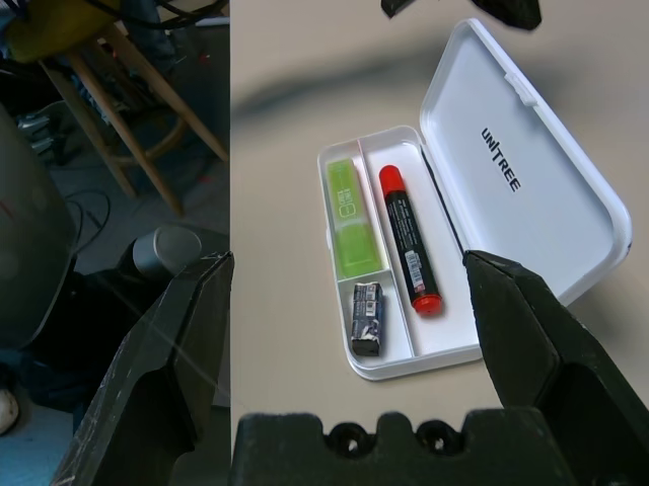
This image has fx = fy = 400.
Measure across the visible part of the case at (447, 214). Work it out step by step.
Real span ≈ 15.7 cm
Opposite edges: (338, 300), (562, 125)
Span in the image = √((562 - 338)² + (300 - 125)²) = 284 px
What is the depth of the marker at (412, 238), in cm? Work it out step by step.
Real span ≈ 1.6 cm
Opposite edges: (397, 244), (421, 236)
Span in the image = √((421 - 397)² + (244 - 236)²) = 25 px
Depth = focal length × real span / span in the image = 400 × 1.6 / 25 = 25.6 cm
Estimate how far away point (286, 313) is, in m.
0.27
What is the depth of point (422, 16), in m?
0.45
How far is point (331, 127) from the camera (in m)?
0.37
